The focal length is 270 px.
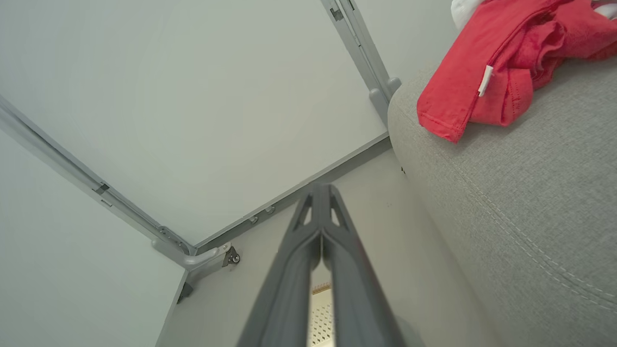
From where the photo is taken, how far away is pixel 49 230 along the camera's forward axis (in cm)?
70.7

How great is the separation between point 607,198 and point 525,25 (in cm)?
17.8

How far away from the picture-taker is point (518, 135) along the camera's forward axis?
0.252 metres

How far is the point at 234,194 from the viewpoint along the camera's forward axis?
1.033m

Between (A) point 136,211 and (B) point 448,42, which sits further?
(A) point 136,211

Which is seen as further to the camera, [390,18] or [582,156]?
[390,18]

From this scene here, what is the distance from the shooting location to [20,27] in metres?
0.694

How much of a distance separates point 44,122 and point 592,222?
49.66 inches

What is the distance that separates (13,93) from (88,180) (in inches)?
13.16

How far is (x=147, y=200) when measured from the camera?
3.349 feet

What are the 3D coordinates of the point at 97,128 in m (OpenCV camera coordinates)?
(-0.696, -0.147, 0.865)

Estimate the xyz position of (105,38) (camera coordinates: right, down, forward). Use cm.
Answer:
(-57.5, -38.1, 73.1)

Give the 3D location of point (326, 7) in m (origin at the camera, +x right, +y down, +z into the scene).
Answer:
(0.050, -0.463, 0.726)

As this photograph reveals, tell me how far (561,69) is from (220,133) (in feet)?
2.792

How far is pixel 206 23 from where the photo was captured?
73.2cm

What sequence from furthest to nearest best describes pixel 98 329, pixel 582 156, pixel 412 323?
1. pixel 98 329
2. pixel 412 323
3. pixel 582 156

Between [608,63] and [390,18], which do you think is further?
[390,18]

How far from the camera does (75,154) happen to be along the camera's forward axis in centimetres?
90.5

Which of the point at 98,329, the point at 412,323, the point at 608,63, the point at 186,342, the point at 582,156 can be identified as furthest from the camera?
the point at 186,342

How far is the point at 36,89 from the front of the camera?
78.2 centimetres

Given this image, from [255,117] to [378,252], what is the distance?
1.839 feet

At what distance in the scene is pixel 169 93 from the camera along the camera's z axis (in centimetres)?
82.2

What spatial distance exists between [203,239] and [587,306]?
1.180 metres
